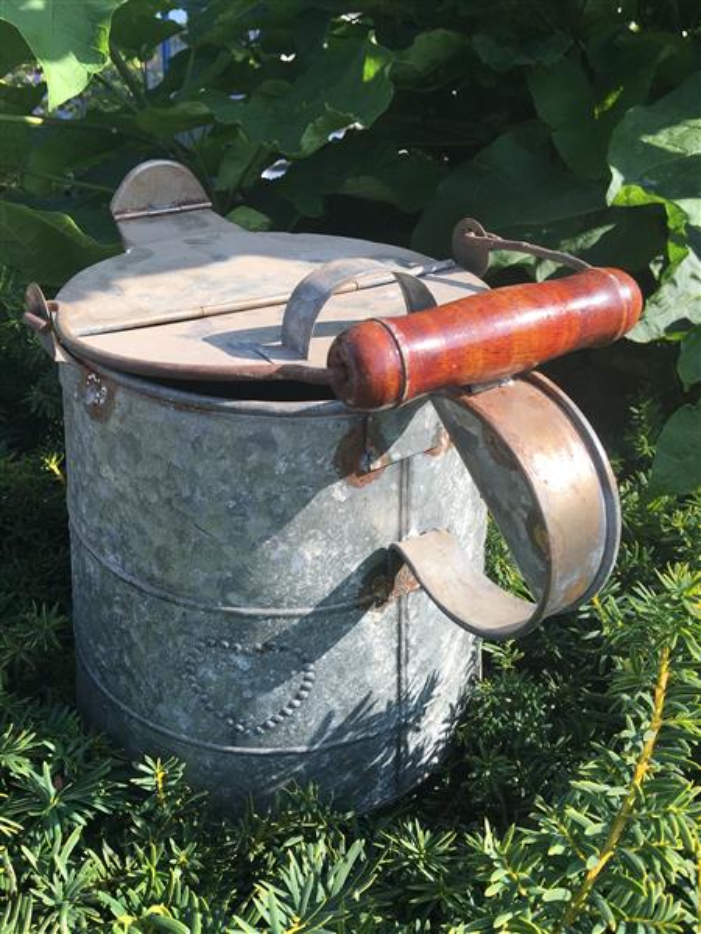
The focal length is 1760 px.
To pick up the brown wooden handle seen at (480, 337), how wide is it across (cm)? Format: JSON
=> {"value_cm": 3.3}
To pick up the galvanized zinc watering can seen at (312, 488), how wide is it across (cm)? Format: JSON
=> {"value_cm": 24.0}
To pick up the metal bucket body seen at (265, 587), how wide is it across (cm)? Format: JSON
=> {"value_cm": 19.5}
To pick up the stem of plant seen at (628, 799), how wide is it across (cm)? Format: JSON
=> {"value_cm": 0.4}
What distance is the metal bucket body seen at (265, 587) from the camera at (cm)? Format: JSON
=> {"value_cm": 73.5}
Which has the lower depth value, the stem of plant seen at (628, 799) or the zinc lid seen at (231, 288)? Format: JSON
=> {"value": "stem of plant"}
